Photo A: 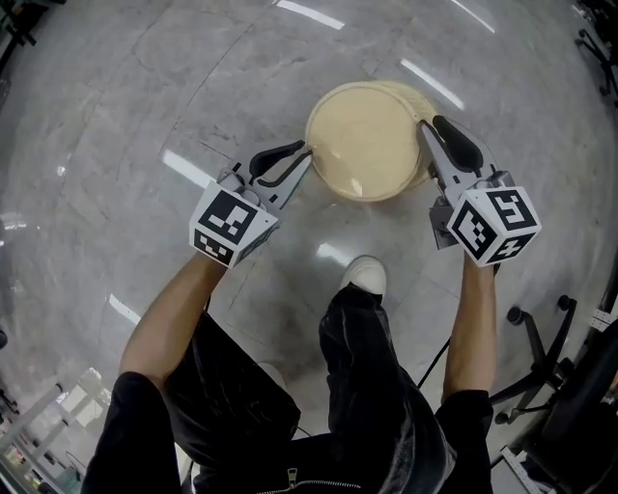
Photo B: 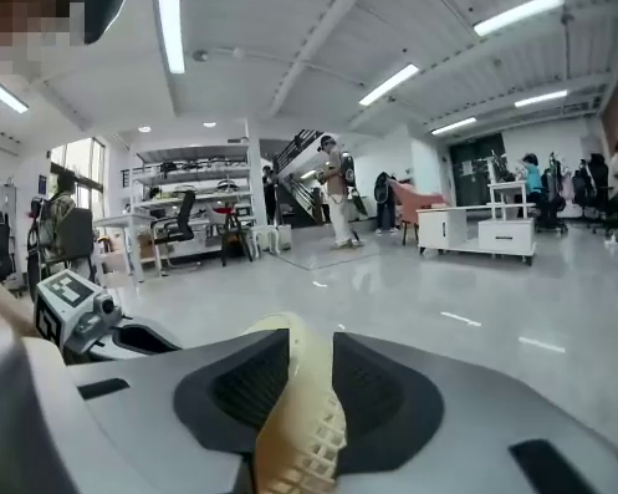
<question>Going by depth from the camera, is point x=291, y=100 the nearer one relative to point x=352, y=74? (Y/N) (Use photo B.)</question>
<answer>N</answer>
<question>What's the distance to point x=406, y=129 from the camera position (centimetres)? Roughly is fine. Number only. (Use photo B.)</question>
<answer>398</answer>
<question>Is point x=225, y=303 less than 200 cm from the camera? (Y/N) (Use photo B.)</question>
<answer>Y</answer>
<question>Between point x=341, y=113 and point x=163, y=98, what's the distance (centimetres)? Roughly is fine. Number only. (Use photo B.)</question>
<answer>367</answer>
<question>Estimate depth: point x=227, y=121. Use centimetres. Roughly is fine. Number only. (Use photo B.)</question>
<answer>315</answer>
